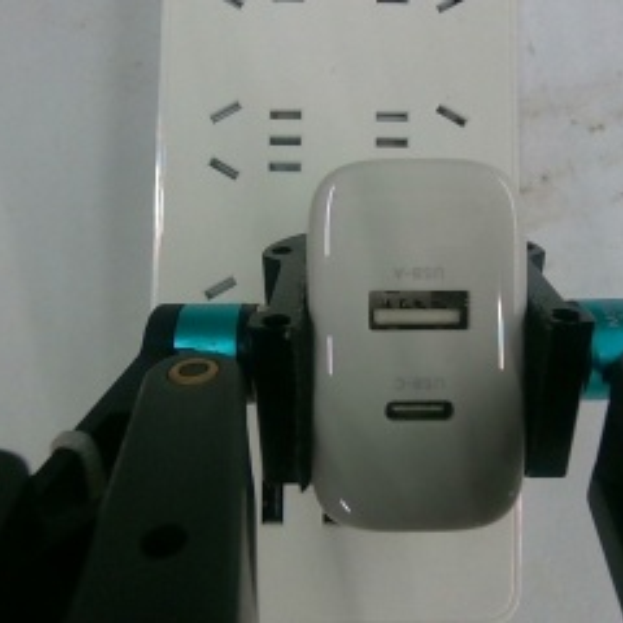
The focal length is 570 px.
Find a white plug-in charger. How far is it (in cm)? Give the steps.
Location: (416, 255)
Endpoints: (415, 162), (415, 528)
Apparent span = 528 - 162 = 366 px
Real span ~ 6.0 cm
Depth = focal length * real span / apparent span = 570 * 6.0 / 366 = 9.3 cm
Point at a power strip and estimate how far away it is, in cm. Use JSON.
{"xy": [312, 84], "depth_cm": 13.4}
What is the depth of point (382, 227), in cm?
9.1
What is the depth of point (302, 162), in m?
0.13
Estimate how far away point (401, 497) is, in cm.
9.1
